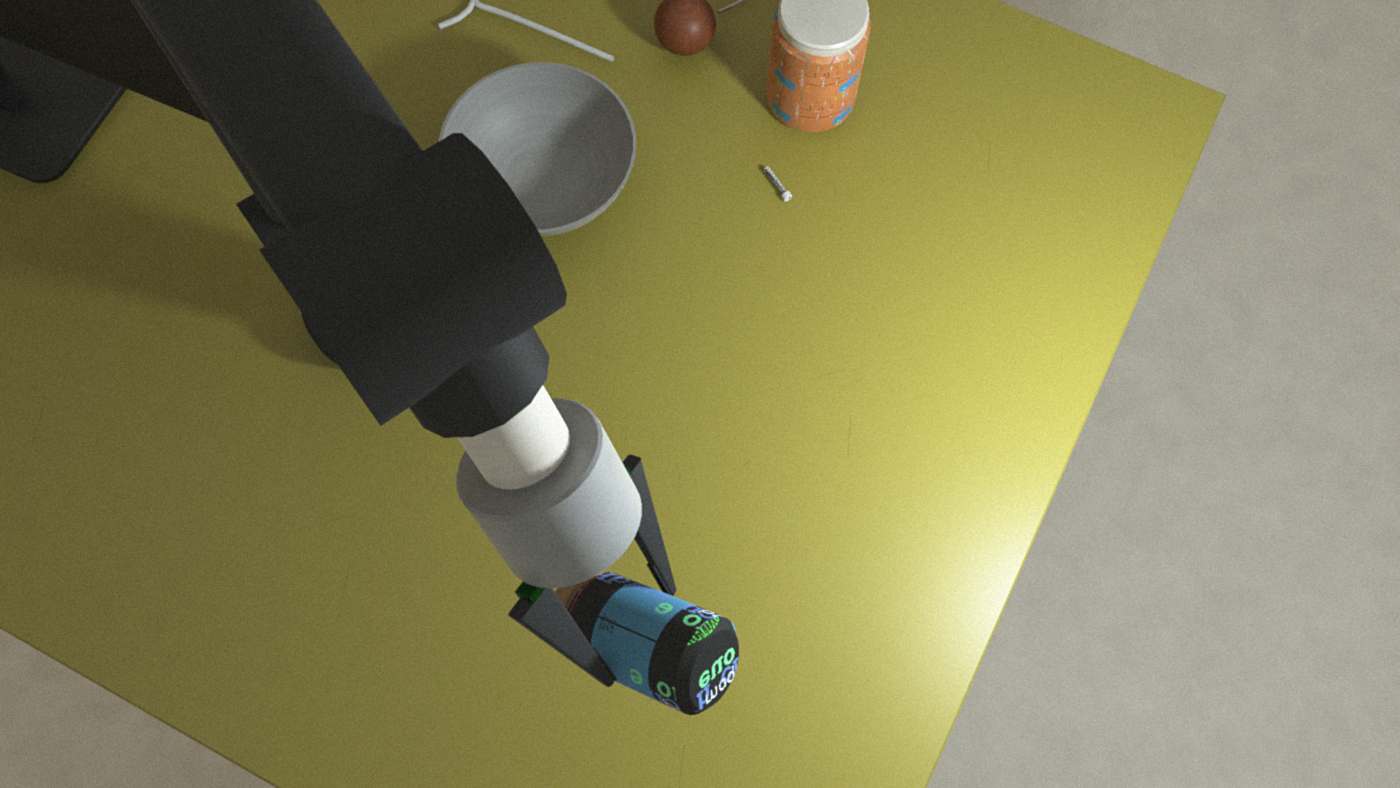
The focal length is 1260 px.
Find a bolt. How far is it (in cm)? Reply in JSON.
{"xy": [779, 186], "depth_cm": 122.6}
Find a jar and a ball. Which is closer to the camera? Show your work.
Jar: pixel (655, 640), depth ≈ 73.5 cm
Ball: pixel (684, 26), depth ≈ 123.5 cm
Depths: 73.5 < 123.5
Answer: jar
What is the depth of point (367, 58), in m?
1.283
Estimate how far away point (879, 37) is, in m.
1.298
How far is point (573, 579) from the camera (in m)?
0.664
